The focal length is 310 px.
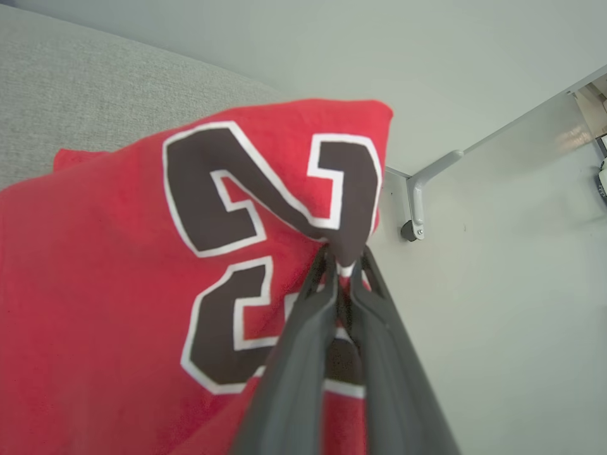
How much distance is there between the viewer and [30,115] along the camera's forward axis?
222 mm

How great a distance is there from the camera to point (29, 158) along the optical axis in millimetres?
212

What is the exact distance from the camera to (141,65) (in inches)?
11.32

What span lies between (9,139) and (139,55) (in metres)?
0.136

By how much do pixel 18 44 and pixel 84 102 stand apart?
0.205ft

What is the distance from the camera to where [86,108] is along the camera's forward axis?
24.5 cm

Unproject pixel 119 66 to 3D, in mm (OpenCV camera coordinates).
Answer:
(-158, -139, 276)

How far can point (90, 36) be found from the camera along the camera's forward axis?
0.899 ft

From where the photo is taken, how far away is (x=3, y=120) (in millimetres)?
212

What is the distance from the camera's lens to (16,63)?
9.07 inches

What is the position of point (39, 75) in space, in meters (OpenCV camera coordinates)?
(-0.194, -0.112, 0.236)

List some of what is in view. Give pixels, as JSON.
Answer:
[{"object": "garment", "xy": [84, 303]}]

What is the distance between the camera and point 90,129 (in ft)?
0.789
